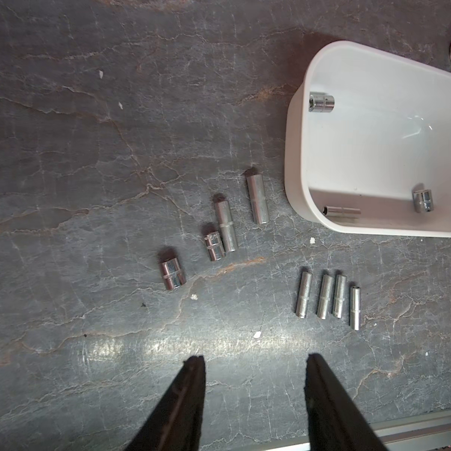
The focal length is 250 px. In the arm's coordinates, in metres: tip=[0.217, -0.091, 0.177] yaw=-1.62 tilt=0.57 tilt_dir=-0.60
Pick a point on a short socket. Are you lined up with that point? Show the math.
Short socket: at (173, 274)
Spot straight below the gripper: (201, 278)
Offset right in the picture ≈ -0.027 m
Offset up in the picture ≈ 0.009 m
Picture right, in the arm's axes = (cos(yaw), sin(yaw)) = (cos(-1.62), sin(-1.62)) = (-0.049, -0.999)
Picture up, in the arm's axes = (-sin(yaw), cos(yaw)) = (0.999, -0.049)
Move = offset right × picture right + offset up × picture up = -0.027 × (-0.049, -0.999) + 0.009 × (0.999, -0.049) = (0.010, 0.027) m
Target = tip + move = (0.217, -0.091) + (0.010, 0.027) = (0.227, -0.064) m
Length of the move = √(0.010² + 0.027²) = 0.029 m
Lined up (within 0.02 m)? 0.029 ≥ 0.02, so no
